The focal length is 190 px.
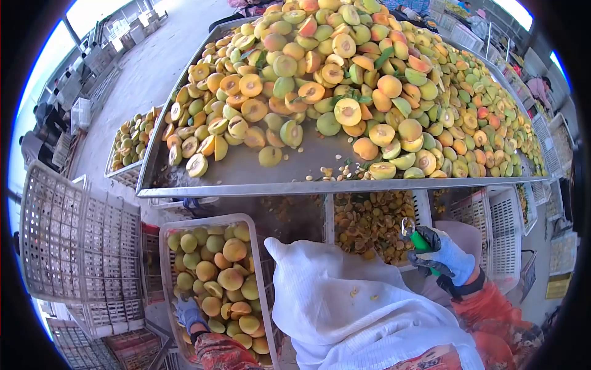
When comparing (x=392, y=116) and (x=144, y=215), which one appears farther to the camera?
(x=144, y=215)

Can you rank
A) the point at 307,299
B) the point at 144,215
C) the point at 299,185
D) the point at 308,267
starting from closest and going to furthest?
the point at 307,299 → the point at 308,267 → the point at 299,185 → the point at 144,215

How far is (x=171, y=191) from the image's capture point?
0.40 m

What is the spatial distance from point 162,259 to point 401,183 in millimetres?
733

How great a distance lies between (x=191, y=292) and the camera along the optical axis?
45.4cm

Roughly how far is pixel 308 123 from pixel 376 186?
25.3 centimetres

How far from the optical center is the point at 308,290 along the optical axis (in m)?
0.31

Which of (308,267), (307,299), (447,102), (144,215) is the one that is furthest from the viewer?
(144,215)

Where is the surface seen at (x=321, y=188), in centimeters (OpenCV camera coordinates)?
(4.9, -0.2, 38.6)

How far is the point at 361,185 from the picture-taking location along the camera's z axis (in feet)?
1.24

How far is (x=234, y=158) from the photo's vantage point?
0.48 m

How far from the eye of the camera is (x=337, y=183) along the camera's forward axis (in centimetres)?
38.7

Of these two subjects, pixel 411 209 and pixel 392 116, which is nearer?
pixel 392 116

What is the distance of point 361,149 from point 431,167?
19.2cm

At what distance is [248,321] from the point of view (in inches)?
17.28

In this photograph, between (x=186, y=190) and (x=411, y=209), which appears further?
(x=411, y=209)

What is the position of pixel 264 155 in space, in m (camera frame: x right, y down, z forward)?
(-0.081, -0.083, 0.451)

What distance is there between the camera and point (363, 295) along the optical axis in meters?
0.36

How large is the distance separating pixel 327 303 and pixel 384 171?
306 millimetres

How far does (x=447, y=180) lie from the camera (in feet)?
1.18

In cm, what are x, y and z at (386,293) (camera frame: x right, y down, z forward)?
(21.7, 25.4, 37.5)

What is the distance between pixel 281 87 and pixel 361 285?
0.51 metres

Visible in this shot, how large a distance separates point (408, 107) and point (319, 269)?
440mm
